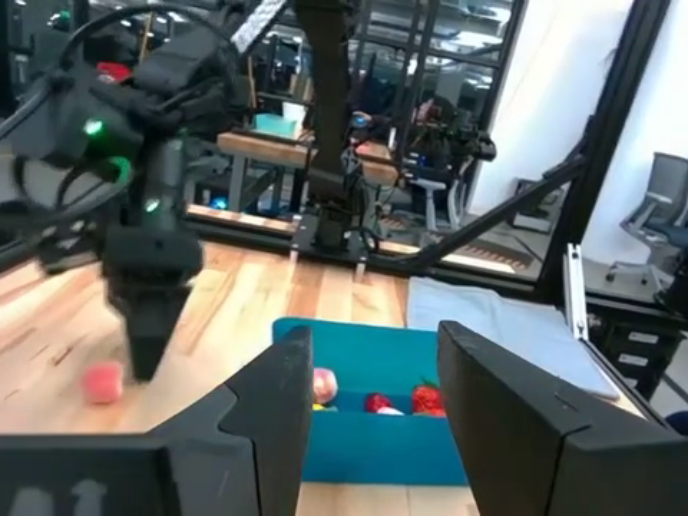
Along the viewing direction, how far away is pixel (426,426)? ~12.4 in
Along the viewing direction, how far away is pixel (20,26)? ~160.9 in
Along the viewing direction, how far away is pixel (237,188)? ~82.3 in
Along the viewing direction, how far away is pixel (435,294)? ~27.4 in
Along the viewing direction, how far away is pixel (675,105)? ~139.1 in
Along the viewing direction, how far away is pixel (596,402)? ~2.7 in
